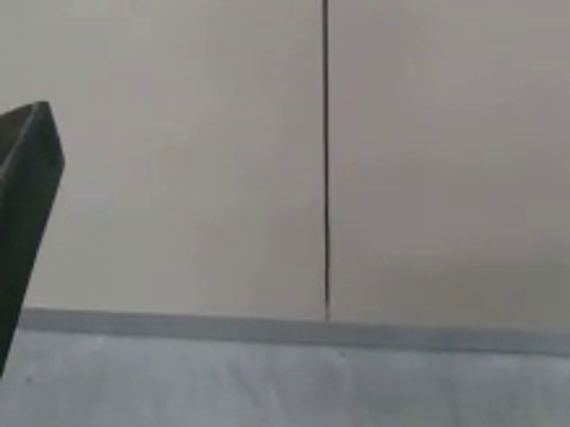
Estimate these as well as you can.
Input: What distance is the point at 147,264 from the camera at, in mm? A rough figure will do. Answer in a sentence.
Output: That's 648 mm.
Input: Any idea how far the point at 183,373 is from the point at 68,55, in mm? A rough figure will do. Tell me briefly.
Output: Straight line: 348 mm.
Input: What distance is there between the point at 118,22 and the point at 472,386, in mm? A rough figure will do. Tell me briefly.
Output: Somewhere around 455 mm.
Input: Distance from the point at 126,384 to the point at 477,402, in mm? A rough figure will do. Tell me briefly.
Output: About 306 mm apart.
